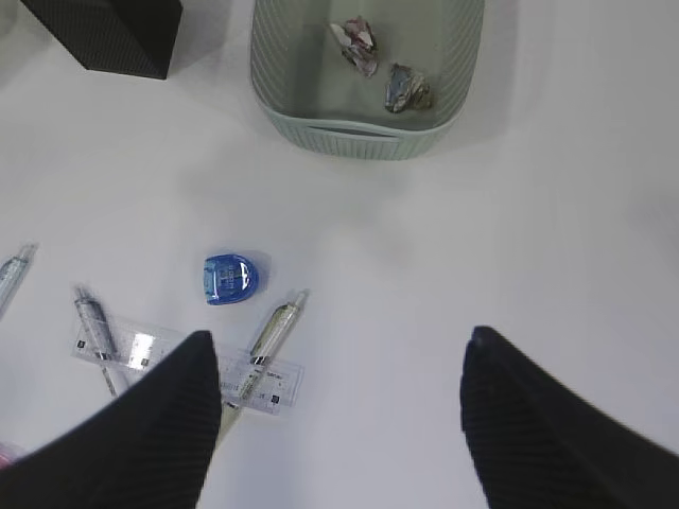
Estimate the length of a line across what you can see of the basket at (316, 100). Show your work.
True span ≈ 15.3 cm
Edges: (251, 80), (470, 80)
Span in pixels = 470 − 251 = 219 px
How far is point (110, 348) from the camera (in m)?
0.394
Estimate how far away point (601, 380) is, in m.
0.388
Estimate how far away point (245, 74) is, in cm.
44.6
